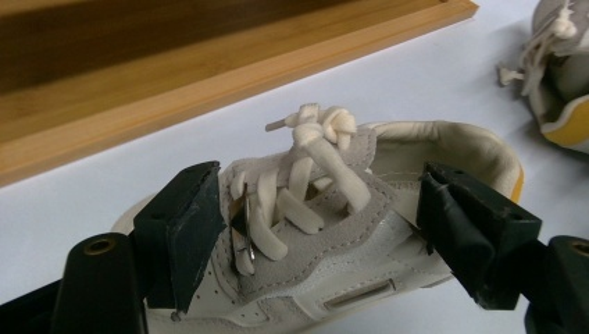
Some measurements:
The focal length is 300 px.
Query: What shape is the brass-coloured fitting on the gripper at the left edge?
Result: A small round ring
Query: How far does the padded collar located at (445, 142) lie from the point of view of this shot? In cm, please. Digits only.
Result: 10.3
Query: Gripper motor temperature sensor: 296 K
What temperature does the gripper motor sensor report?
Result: The gripper motor sensor reports 296 K.
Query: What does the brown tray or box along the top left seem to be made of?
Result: It seems to be made of wood, possibly bamboo.
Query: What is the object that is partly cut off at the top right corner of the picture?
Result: It is a shoe.
